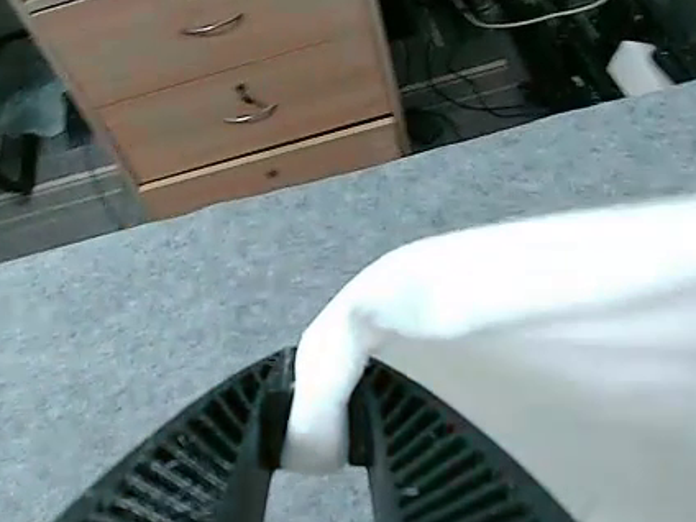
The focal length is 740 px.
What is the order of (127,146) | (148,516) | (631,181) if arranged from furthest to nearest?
(127,146) > (631,181) > (148,516)

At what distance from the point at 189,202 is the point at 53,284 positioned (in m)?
0.808

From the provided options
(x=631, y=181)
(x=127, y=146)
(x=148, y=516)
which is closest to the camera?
(x=148, y=516)

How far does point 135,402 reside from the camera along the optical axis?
1.698ft

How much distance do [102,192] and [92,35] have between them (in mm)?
586

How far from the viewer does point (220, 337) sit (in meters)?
0.534

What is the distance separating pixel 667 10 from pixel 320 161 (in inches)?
24.45

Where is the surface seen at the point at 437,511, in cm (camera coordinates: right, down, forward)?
(1.1, 3.0, 9.2)

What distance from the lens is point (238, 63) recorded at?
1.210 meters

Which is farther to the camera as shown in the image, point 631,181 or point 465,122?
point 465,122

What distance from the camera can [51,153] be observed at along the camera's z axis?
1.828 meters

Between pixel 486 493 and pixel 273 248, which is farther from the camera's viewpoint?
pixel 273 248

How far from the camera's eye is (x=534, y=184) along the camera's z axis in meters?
0.554

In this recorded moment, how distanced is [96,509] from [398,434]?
4.1 cm

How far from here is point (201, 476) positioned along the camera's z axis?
0.321ft

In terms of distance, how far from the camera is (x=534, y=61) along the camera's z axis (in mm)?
1440

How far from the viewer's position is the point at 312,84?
1.251 m

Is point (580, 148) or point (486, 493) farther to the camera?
point (580, 148)

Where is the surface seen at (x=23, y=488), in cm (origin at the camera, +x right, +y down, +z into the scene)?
(-21.4, 15.0, 49.8)

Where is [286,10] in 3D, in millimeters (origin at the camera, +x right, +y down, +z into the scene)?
(-96, -390, 1154)

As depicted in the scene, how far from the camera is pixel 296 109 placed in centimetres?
128.5

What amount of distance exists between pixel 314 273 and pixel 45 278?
235 mm

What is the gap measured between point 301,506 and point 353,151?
988 millimetres
